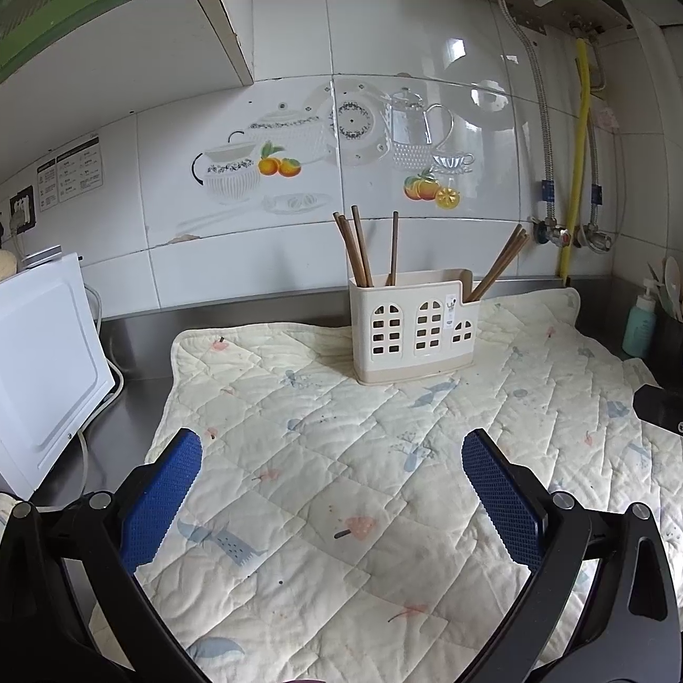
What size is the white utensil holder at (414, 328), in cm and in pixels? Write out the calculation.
Real span: about 15.7 cm
Opposite edges: (412, 272), (419, 378)
Apparent span = sqrt((419 - 412)^2 + (378 - 272)^2) = 106 px
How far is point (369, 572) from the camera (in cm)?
20.4
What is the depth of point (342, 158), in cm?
44.4
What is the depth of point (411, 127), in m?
0.43
